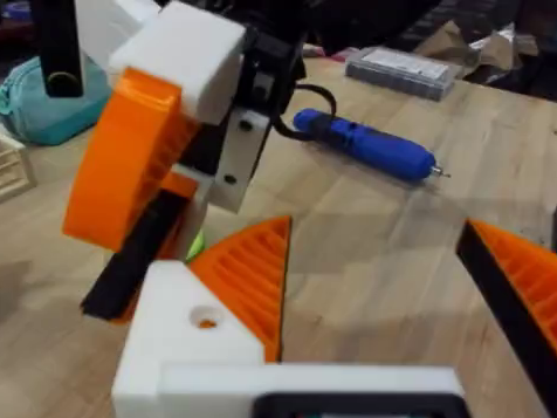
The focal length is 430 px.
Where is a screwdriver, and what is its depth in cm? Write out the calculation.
Pixel: (386, 151)
Opposite edges: (296, 116), (447, 176)
Apparent span = √((447 - 296)² + (176 - 116)²) = 162 px
Real span ≈ 21.9 cm
Depth = focal length × real span / apparent span = 430 × 21.9 / 162 = 58.1 cm
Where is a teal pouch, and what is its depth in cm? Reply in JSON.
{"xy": [43, 121], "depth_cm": 54.0}
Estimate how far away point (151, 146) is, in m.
0.132
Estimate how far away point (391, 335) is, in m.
0.353
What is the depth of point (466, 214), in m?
0.496
